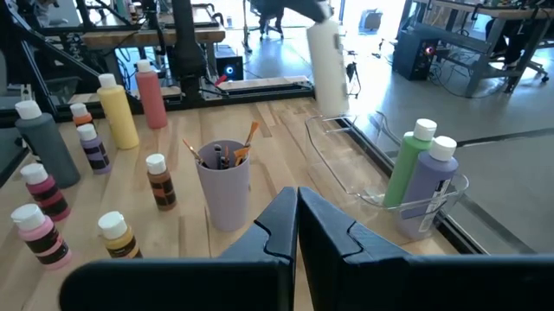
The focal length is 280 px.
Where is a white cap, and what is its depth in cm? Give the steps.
Pixel: (28, 216)
Edge pixels: (21, 206), (35, 228)
Span in the image = √((35 - 21)² + (228 - 206)²) = 26 px
Real span ≈ 3.2 cm
Depth = focal length · real span / span in the image = 280 · 3.2 / 26 = 34.5 cm
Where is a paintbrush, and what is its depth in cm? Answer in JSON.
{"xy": [196, 155], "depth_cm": 38.7}
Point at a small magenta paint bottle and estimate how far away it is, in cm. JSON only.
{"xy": [39, 233], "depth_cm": 34.8}
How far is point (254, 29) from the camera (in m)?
4.380
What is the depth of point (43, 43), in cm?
61.7
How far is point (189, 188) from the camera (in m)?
0.523
